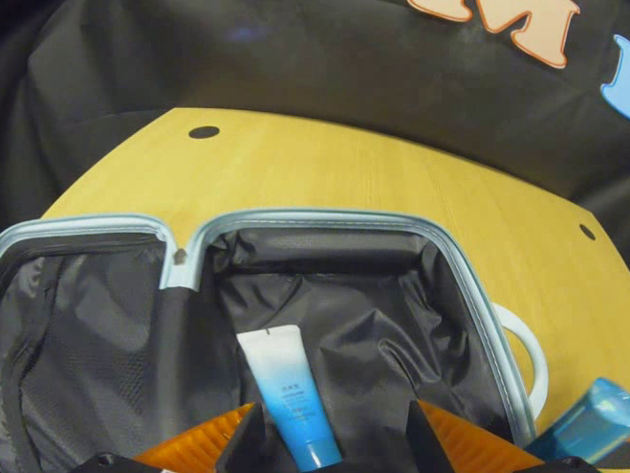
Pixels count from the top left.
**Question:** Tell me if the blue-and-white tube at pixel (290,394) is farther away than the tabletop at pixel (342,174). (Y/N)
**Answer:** N

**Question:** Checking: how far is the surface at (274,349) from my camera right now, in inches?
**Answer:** Around 8 inches.

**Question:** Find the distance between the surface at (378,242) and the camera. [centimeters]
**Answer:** I'd say 27 centimeters.

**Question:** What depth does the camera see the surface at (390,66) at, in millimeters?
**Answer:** 473 millimeters from the camera.

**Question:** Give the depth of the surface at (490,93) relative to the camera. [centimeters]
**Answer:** 47 centimeters.

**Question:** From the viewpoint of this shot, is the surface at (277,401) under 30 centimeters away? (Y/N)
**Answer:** Y

